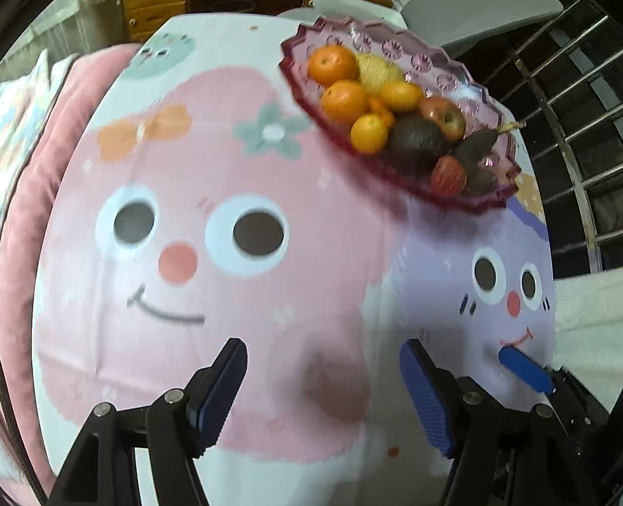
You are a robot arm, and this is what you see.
Q1. Camera distance of the yellow fruit located at (378, 70)? Answer in a sentence.
A1. It's 20.9 cm away.

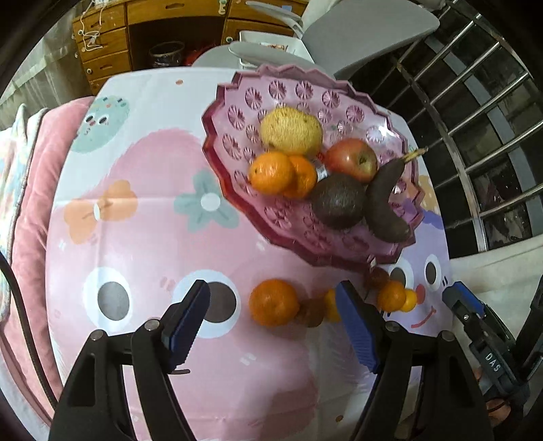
Q2. Camera distance of the yellow pear located at (291, 130)? Answer in a sentence.
A2. It's 19.0 cm away.

